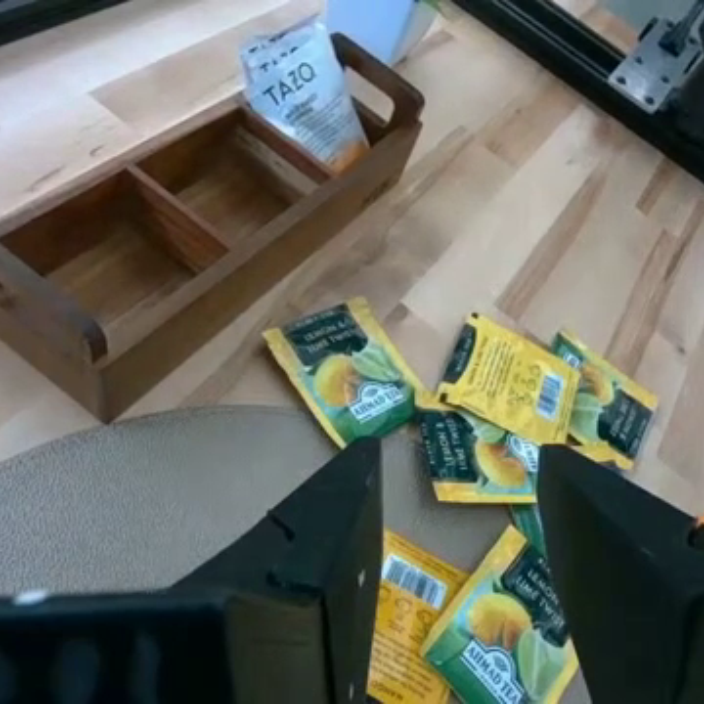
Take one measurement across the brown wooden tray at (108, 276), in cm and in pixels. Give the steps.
Real span ~ 24.6 cm
Edge pixels: (0, 338), (419, 130)
Span in the image = sqrt((419 - 0)**2 + (338 - 130)**2) = 468 px
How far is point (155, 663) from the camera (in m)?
0.04
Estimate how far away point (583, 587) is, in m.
0.09
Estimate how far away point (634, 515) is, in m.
0.08
